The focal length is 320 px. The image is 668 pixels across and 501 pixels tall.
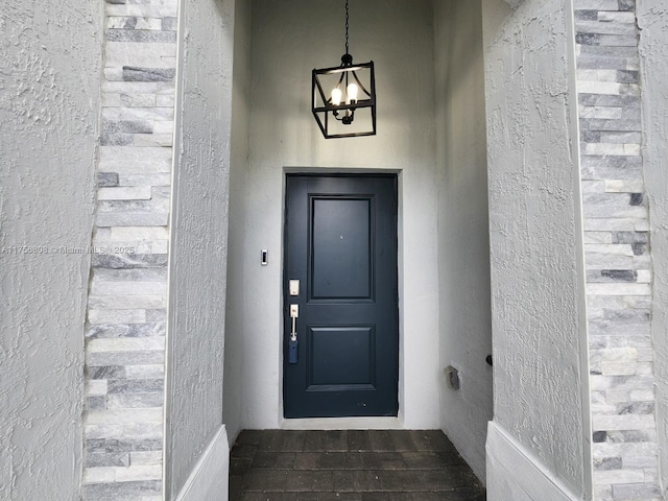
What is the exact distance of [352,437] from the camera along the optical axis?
2041 mm

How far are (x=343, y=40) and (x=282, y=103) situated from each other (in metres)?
0.66

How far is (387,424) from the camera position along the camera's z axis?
2217 millimetres

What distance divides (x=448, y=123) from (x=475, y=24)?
0.55 metres

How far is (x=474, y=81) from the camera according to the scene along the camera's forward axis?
1792 millimetres

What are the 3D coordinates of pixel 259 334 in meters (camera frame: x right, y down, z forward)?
(-0.51, 0.58, 2.20)

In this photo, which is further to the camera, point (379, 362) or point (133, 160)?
point (379, 362)

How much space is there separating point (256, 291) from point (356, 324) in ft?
2.47

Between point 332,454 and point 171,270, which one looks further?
point 332,454

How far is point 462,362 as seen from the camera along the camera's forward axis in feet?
6.28

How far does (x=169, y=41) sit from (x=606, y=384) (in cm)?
137

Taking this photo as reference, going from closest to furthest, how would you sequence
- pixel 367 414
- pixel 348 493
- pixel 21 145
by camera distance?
pixel 21 145 < pixel 348 493 < pixel 367 414

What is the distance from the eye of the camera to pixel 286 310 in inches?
91.3

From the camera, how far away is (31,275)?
0.61 meters

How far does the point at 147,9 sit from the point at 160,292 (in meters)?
0.72

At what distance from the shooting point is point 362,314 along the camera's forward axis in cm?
233

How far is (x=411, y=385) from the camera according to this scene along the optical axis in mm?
2215

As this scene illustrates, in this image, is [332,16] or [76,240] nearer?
[76,240]

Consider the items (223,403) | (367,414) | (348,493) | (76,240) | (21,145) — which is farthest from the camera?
(367,414)

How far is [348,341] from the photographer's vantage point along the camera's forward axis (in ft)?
7.62

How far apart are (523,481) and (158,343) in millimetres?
1078

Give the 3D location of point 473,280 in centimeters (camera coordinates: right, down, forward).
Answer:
(78, 17, 179)

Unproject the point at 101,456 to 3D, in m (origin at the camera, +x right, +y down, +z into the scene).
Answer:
(-0.55, 0.49, 0.76)
